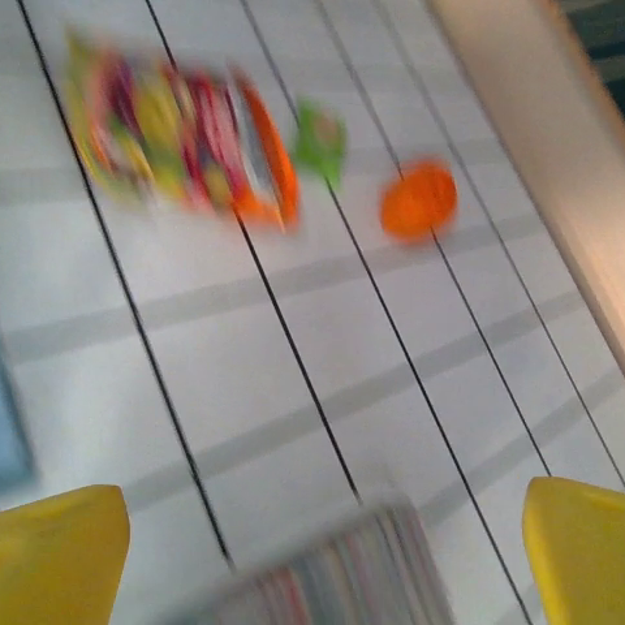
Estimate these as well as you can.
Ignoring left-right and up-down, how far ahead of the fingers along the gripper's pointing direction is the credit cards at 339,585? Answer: 10.6 centimeters.
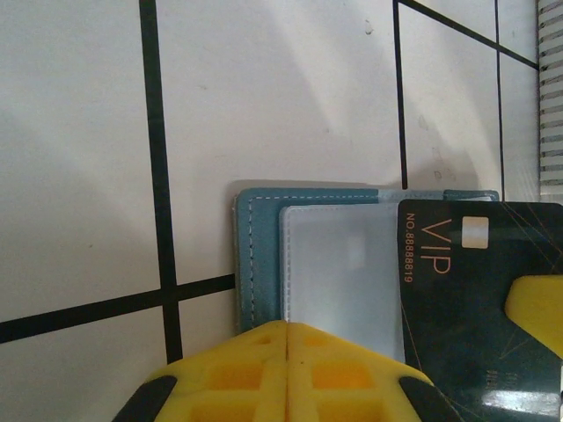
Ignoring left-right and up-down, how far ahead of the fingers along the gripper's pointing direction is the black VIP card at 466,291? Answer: 2.7 centimeters.
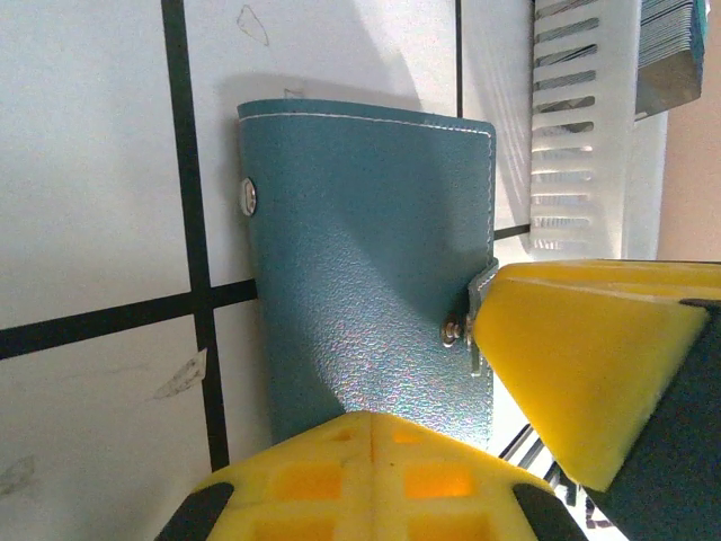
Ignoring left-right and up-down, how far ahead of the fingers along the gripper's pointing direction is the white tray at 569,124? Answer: 12.0 centimeters.
